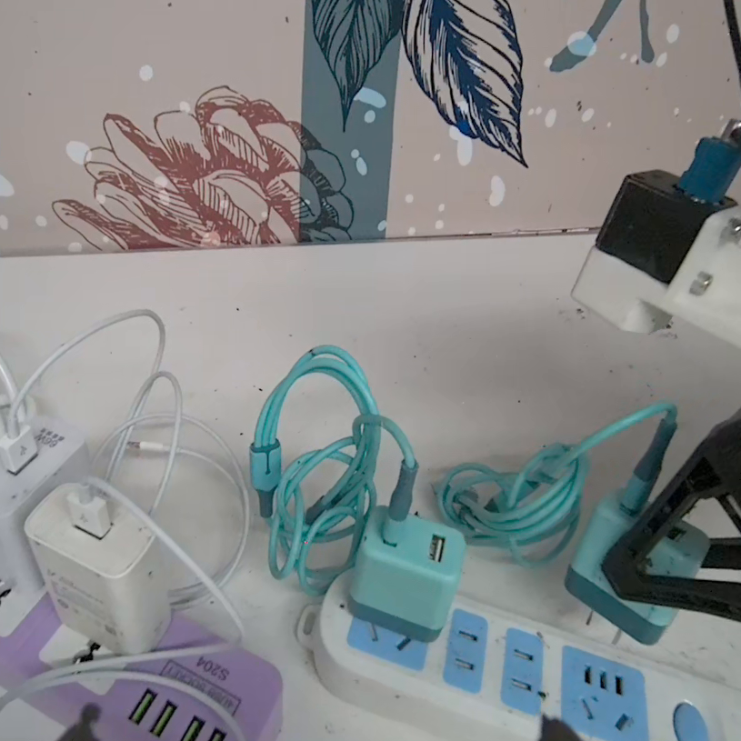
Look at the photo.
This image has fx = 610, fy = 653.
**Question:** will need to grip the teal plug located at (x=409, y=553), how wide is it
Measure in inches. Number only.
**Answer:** 1.6

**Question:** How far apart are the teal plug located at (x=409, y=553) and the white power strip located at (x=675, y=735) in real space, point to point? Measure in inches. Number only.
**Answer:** 5.0

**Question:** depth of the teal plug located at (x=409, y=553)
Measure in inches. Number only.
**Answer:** 9.5

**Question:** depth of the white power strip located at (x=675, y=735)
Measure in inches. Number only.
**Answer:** 9.6

